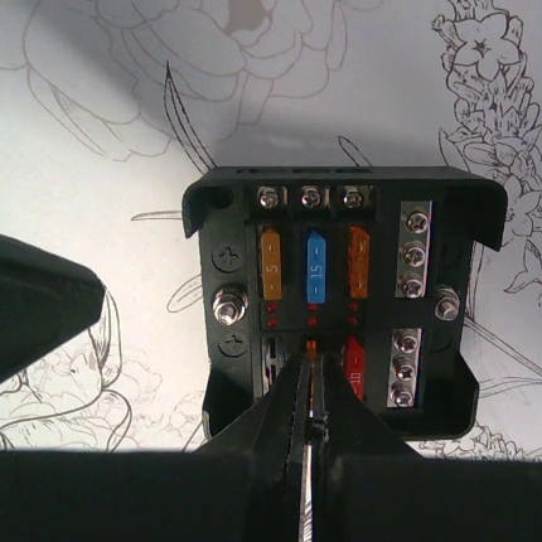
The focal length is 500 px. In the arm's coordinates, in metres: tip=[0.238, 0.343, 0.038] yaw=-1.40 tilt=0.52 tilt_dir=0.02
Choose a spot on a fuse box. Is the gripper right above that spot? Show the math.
Fuse box: pixel (344, 303)
Where the gripper would land: (293, 321)
Error right in the picture ≈ 0.015 m
Error up in the picture ≈ 0.017 m
Picture right, in the arm's axes = (cos(yaw), sin(yaw)) = (cos(-1.40), sin(-1.40)) = (0.170, -0.985)
Picture up, in the arm's axes = (-sin(yaw), cos(yaw)) = (0.985, 0.170)
Move = error right * picture right + error up * picture up = 0.015 * (0.170, -0.985) + 0.017 * (0.985, 0.170) = (0.019, -0.012) m
New position = tip + move = (0.238, 0.343) + (0.019, -0.012) = (0.257, 0.331) m
Distance to move = sqrt(0.019^2 + (-0.012)^2) = 0.022 m
Lined up (within 0.02 m)? 0.022 >= 0.02, so no
